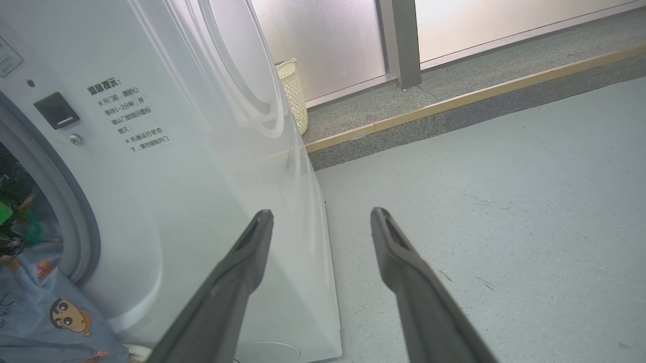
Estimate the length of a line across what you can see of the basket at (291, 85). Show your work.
True size ≈ 25.4 cm
Endpoints: (285, 60), (304, 132)
Size in pixels = sqrt((304 - 285)^2 + (132 - 60)^2) = 74 px
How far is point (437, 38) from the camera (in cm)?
98.2
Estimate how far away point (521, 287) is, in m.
0.416
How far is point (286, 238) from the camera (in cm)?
29.3
